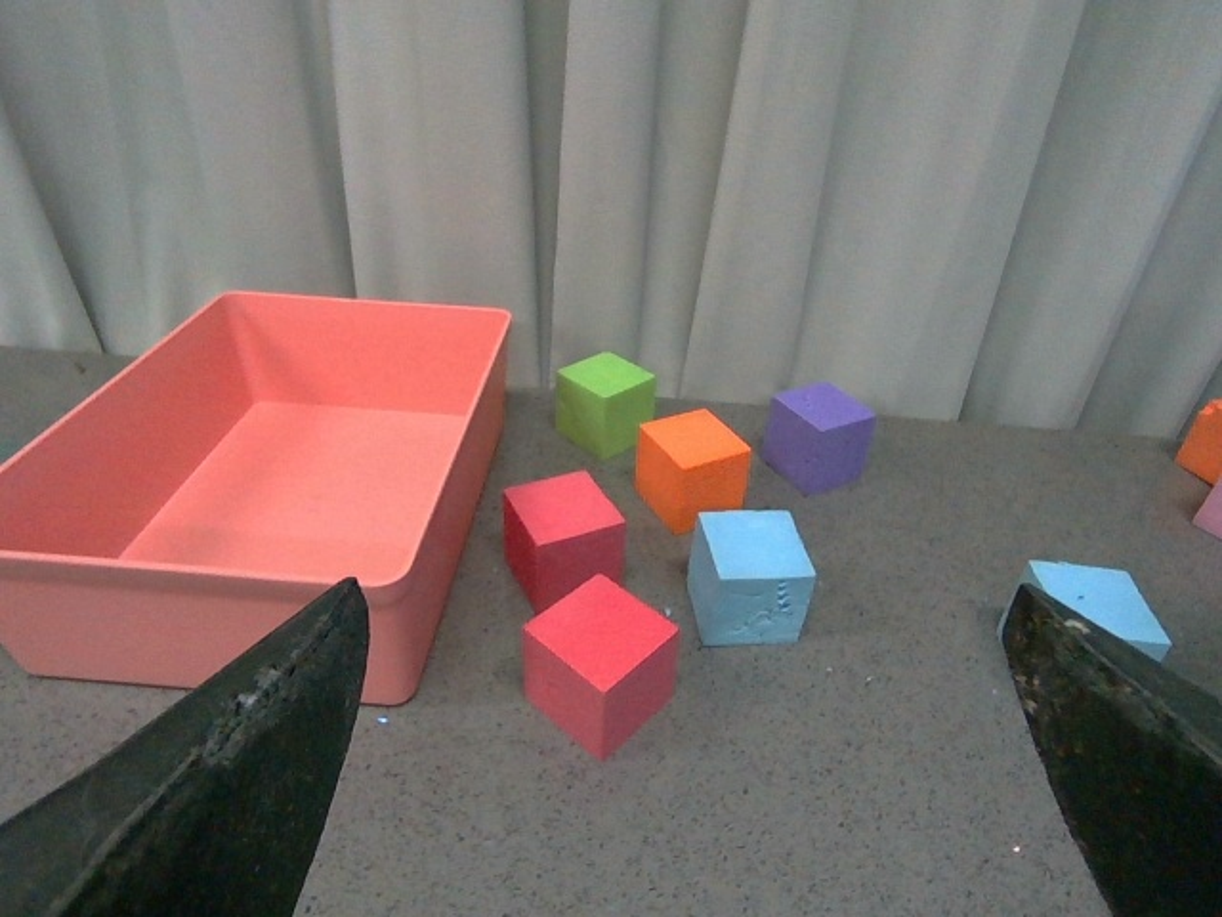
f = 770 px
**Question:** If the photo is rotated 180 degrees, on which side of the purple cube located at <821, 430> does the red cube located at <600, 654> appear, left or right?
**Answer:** Right.

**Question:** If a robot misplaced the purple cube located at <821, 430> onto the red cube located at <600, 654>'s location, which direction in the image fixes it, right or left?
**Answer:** Right.

